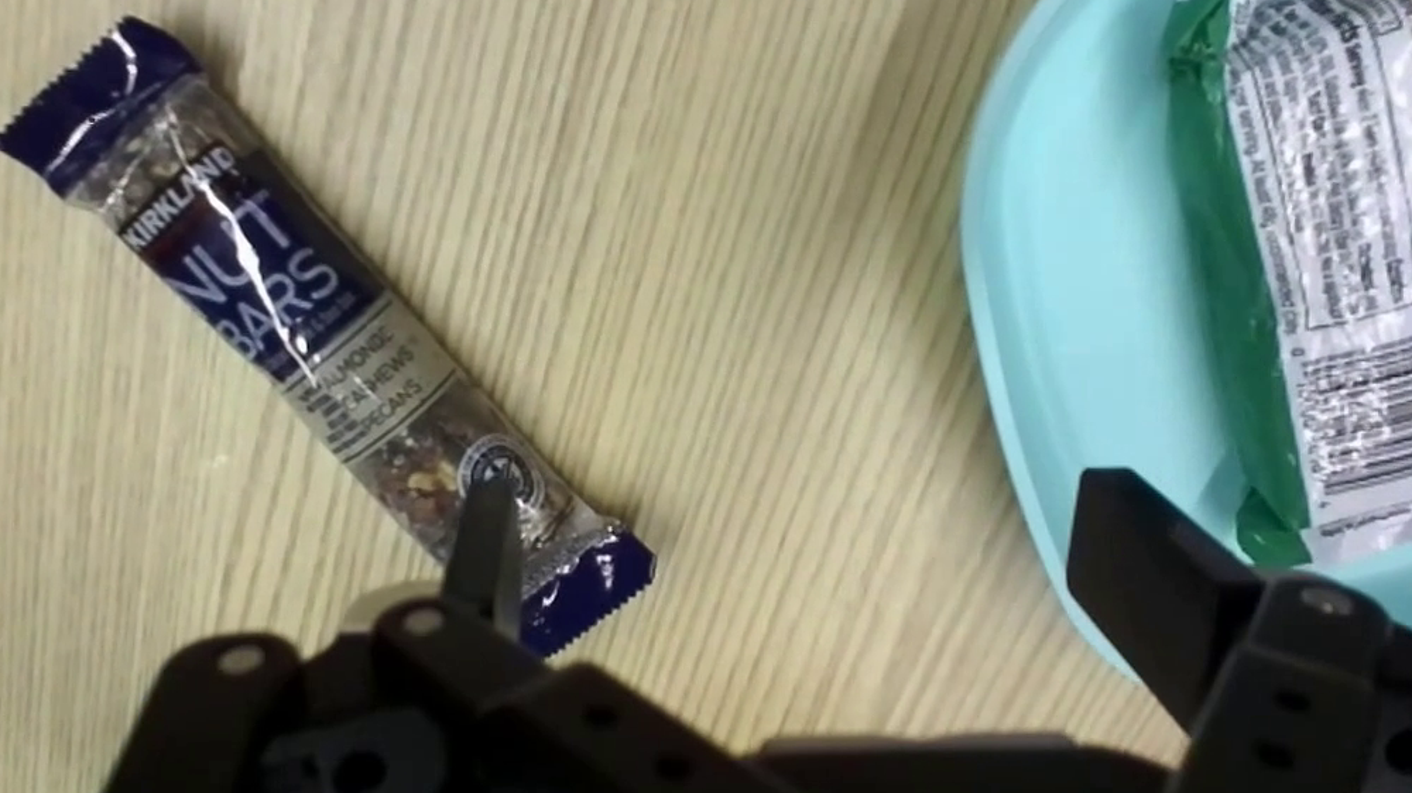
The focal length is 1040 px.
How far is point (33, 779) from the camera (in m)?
0.30
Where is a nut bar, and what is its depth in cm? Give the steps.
Position in the image: (325, 340)
Edges: (63, 72), (627, 599)
Apparent size = √((627 − 63)² + (599 − 72)²) = 772 px
Real size ≈ 16.5 cm
Distance = focal length × real size ÷ apparent size = 1040 × 16.5 ÷ 772 = 22.2 cm
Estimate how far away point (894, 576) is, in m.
0.26
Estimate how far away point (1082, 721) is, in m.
0.27
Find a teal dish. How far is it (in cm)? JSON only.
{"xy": [1102, 328], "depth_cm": 23.2}
